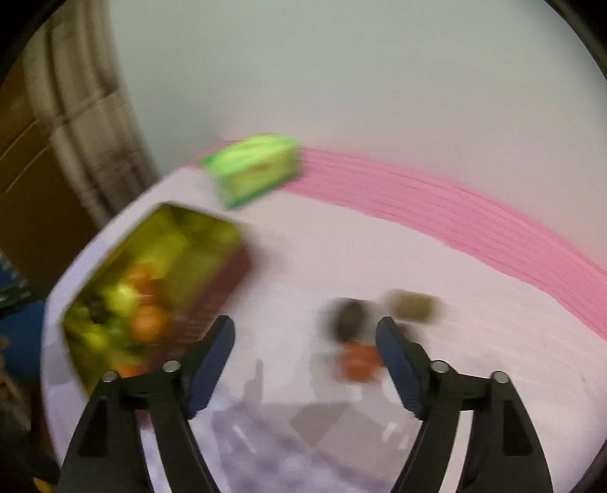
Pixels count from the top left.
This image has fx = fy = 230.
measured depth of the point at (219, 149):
51.2 cm
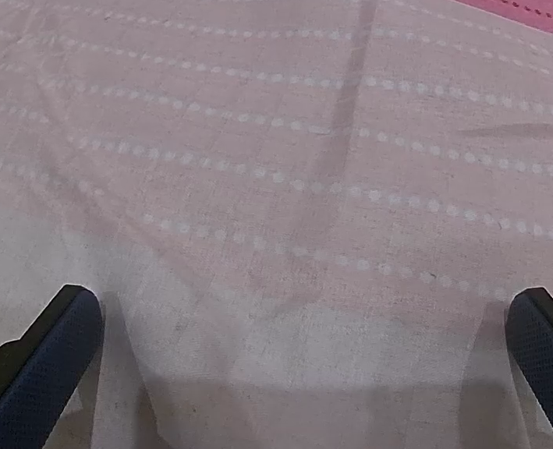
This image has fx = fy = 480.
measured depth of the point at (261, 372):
10.9 cm
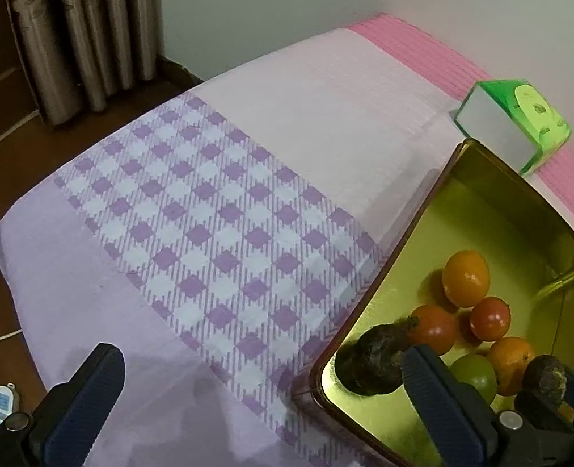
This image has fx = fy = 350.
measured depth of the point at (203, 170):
24.7 cm
